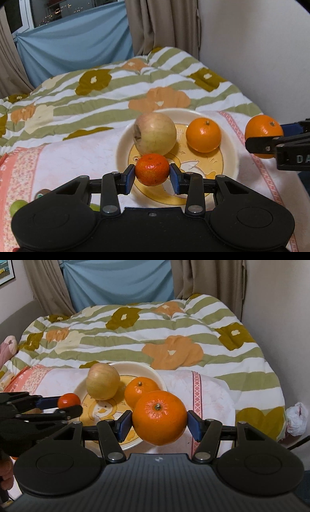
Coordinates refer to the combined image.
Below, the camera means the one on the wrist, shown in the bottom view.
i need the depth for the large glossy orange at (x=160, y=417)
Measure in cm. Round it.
12
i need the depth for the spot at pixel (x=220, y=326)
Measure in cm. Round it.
78
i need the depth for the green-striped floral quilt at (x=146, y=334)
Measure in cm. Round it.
76
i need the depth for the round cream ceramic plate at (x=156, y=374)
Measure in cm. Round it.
28
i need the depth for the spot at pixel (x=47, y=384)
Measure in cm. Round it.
36
